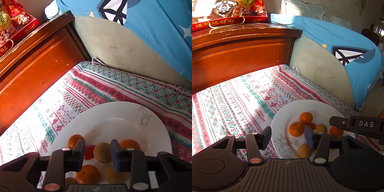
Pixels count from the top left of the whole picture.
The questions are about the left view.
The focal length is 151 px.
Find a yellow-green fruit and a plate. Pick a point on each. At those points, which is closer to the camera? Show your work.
Yellow-green fruit: at (102, 152), depth: about 19.6 cm
Plate: at (139, 121), depth: about 21.7 cm
Compare the depths: 19.6 < 21.7
Closer: yellow-green fruit
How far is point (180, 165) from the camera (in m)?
0.070
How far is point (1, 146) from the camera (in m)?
0.359
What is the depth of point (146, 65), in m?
0.257
